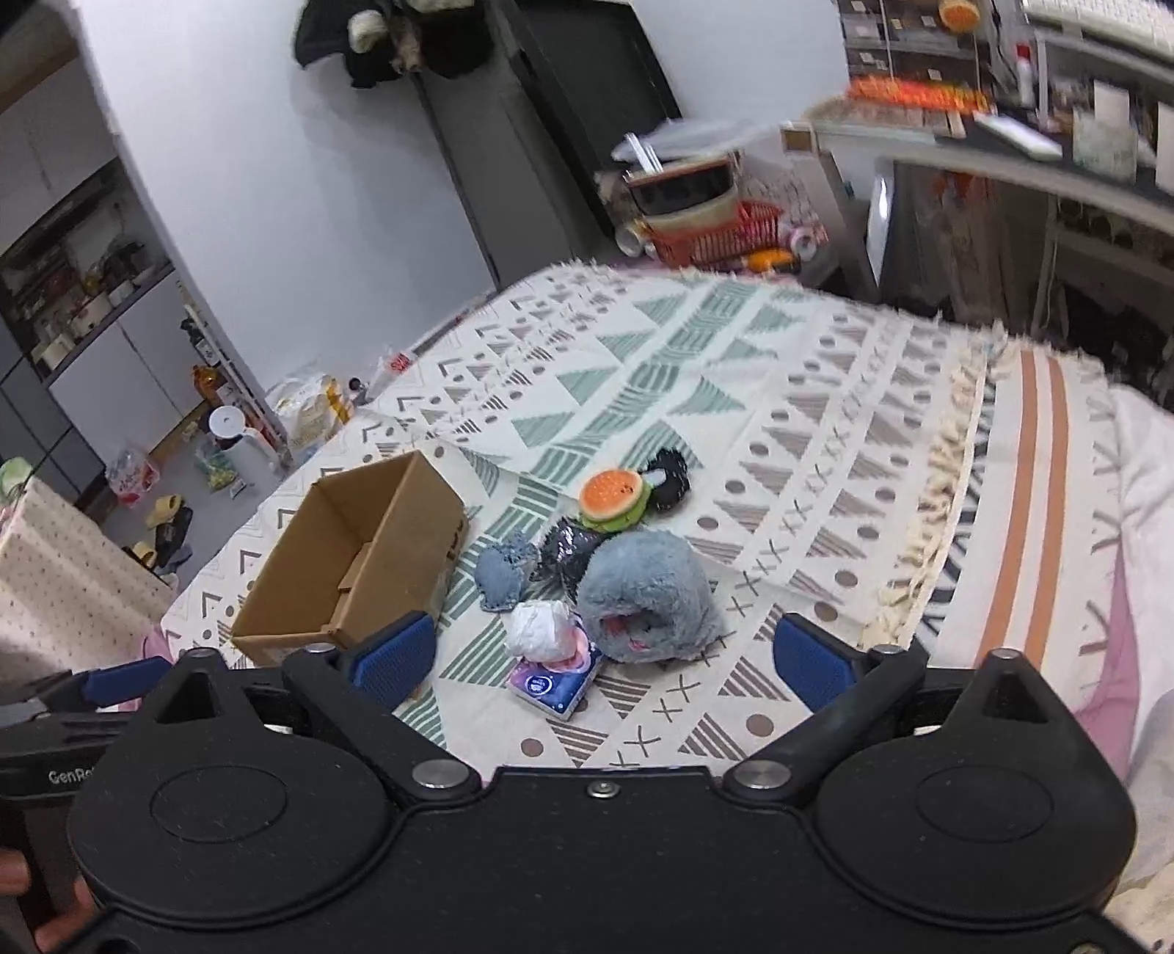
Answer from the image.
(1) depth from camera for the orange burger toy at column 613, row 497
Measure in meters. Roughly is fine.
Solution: about 0.42 meters
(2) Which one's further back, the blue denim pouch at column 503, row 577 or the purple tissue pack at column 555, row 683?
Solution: the blue denim pouch
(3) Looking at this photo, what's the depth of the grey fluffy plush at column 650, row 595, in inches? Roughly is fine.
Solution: about 13 inches
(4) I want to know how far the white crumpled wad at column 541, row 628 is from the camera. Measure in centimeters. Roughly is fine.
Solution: about 35 centimeters
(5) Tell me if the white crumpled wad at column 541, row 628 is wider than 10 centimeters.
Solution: no
